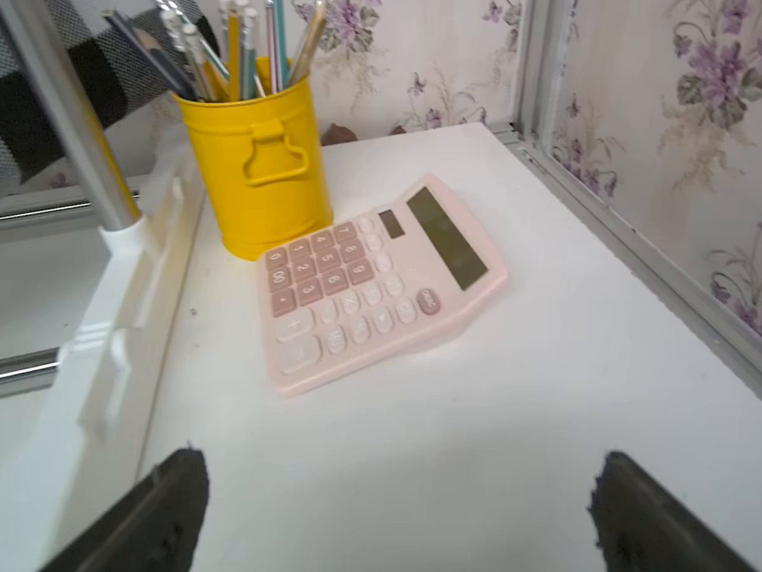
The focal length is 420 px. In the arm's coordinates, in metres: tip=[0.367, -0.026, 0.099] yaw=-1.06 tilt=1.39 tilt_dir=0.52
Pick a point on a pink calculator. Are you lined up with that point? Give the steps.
Pink calculator: pixel (371, 289)
Where the gripper would land if it went straight down: below the picture
Gap right in the picture ≈ -0.018 m
Gap up in the picture ≈ 0.141 m
Picture right, in the arm's axes = (cos(yaw), sin(yaw)) = (cos(-1.06), sin(-1.06)) = (0.489, -0.872)
Picture up, in the arm's axes = (-sin(yaw), cos(yaw)) = (0.872, 0.489)
Move = gap right * picture right + gap up * picture up = -0.018 * (0.489, -0.872) + 0.141 * (0.872, 0.489) = (0.114, 0.085) m
New position = tip + move = (0.367, -0.026) + (0.114, 0.085) = (0.481, 0.059) m
Length of the move = sqrt(0.114^2 + 0.085^2) = 0.142 m
Lined up (within 0.02 m)? 0.142 >= 0.02, so no
